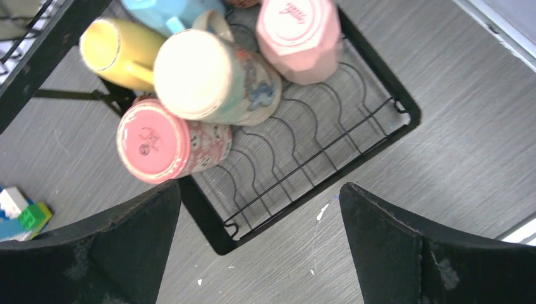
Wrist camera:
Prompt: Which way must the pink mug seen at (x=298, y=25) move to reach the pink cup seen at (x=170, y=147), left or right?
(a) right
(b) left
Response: b

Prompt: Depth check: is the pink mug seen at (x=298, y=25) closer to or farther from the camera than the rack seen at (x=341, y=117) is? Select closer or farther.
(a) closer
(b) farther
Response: a

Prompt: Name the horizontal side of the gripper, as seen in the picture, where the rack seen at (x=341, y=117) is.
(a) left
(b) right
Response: b

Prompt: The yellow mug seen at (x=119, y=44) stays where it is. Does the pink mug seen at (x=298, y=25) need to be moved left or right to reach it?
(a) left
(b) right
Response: a

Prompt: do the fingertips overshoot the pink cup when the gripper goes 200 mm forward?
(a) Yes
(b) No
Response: a

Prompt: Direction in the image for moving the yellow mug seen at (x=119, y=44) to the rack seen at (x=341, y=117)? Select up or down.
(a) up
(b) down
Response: b

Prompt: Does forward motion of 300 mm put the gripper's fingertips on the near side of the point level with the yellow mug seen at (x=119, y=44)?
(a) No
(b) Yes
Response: a

